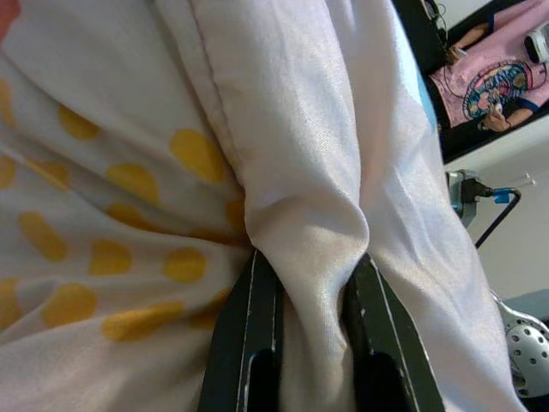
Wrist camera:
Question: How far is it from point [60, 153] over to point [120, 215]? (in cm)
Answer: 2.0 cm.

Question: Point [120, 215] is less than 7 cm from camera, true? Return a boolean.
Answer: False

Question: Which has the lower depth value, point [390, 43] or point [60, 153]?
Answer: Point [60, 153].

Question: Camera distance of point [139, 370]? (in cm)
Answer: 7.4 cm.

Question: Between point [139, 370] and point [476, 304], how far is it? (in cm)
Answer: 10.4 cm.

